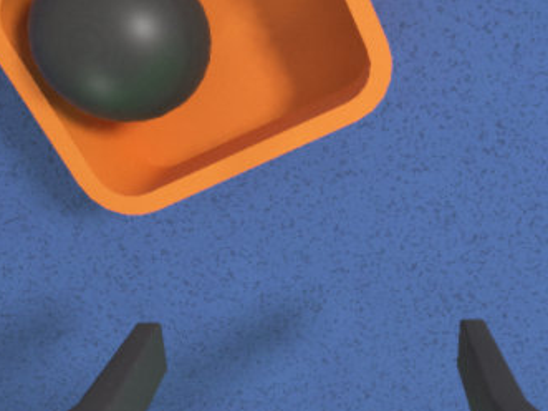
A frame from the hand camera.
Need depth of the tray at (249, 5) from the camera.
A: 299 mm B: 1009 mm C: 163 mm D: 549 mm
C

Need depth of the ball at (120, 35) from the camera.
A: 251 mm B: 492 mm C: 127 mm
C

Need depth of the spot at pixel (176, 68) from the camera.
A: 282 mm B: 137 mm
B

Need depth of the spot at pixel (492, 149) from the camera.
A: 172 mm B: 275 mm
A

Need depth of the spot at pixel (19, 173) from the camera.
A: 92 mm B: 198 mm
B

